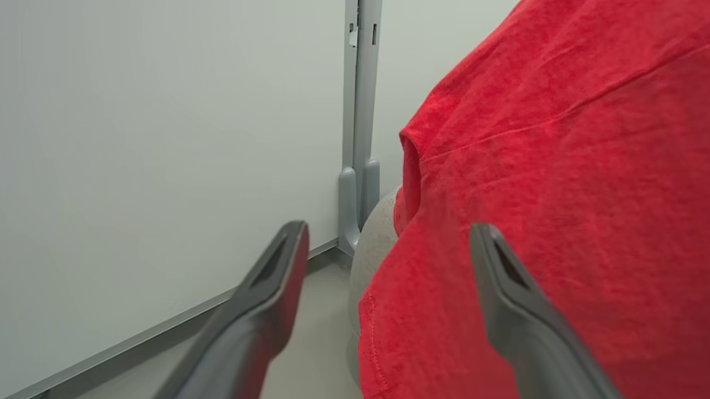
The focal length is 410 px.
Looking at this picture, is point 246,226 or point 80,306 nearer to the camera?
point 80,306

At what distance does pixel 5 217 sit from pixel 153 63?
9.32 inches

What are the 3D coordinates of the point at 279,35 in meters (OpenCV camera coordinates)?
(-0.108, -0.240, 0.597)

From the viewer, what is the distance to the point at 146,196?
54.8 centimetres

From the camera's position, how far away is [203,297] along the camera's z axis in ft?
2.222

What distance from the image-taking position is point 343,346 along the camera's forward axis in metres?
0.702

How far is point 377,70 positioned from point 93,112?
472 millimetres

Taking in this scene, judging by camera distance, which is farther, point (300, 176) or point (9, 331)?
point (300, 176)

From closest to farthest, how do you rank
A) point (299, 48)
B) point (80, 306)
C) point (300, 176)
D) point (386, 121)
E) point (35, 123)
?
point (35, 123) < point (80, 306) < point (299, 48) < point (300, 176) < point (386, 121)

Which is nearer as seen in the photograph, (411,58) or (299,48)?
(299,48)

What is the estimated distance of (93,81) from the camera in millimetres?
458

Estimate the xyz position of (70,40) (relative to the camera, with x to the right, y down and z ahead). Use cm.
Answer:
(-29.4, -16.6, 42.8)

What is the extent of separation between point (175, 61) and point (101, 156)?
5.73 inches

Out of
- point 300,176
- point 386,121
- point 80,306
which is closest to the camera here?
point 80,306

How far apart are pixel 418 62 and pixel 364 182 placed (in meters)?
0.272

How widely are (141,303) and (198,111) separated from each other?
296 millimetres

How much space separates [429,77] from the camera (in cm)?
87.2

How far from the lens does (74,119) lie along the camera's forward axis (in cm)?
45.8

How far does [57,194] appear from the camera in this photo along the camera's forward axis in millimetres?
473

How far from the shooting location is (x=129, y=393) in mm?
613

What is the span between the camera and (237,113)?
59.8 centimetres

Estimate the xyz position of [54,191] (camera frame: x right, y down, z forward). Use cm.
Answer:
(-34.2, -1.0, 47.0)

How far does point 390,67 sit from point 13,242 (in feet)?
2.080
